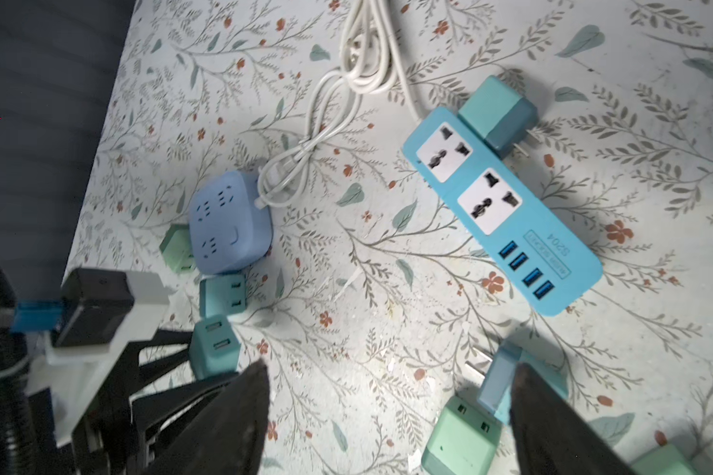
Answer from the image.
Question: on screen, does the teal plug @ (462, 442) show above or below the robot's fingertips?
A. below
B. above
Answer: A.

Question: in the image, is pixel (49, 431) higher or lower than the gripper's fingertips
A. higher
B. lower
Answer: B.

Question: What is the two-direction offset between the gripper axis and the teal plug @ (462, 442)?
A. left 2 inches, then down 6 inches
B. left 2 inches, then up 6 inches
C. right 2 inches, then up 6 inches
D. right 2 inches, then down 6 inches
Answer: D.

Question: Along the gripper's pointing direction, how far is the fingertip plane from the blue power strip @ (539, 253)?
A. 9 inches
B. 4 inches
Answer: B.

